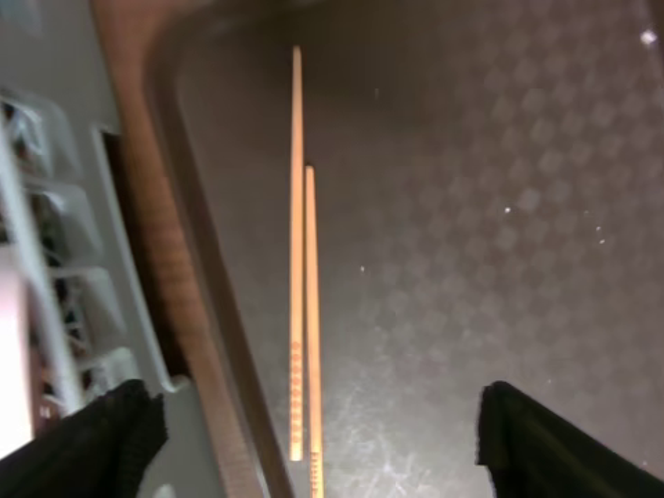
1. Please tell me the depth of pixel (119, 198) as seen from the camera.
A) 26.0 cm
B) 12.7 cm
A
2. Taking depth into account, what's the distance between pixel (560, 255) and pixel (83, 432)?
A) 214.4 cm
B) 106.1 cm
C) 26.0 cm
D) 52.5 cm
C
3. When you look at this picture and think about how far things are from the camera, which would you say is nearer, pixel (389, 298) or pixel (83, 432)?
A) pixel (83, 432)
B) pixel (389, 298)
A
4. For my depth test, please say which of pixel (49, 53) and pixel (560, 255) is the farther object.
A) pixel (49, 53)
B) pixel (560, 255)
B
